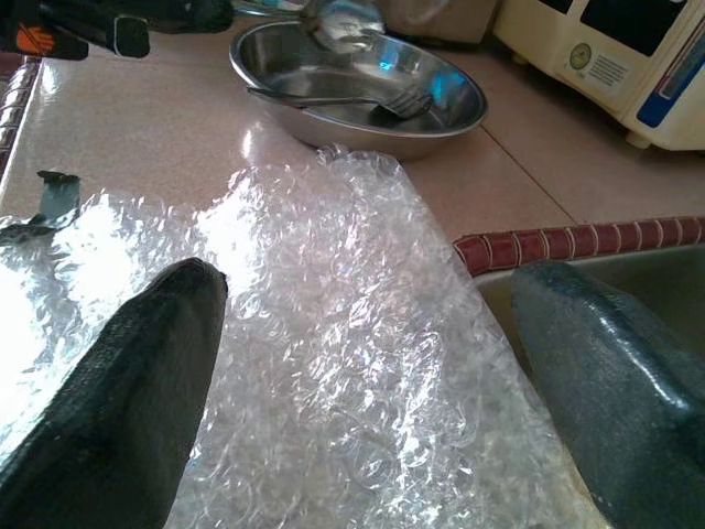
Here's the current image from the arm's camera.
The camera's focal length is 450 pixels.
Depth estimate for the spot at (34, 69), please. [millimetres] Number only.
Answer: 272
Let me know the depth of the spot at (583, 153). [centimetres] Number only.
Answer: 31.8
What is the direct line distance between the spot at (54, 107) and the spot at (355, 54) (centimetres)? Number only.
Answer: 21.1
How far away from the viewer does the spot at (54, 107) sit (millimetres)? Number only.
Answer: 245
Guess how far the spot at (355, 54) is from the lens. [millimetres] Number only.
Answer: 347
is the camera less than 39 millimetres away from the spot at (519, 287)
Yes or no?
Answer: no
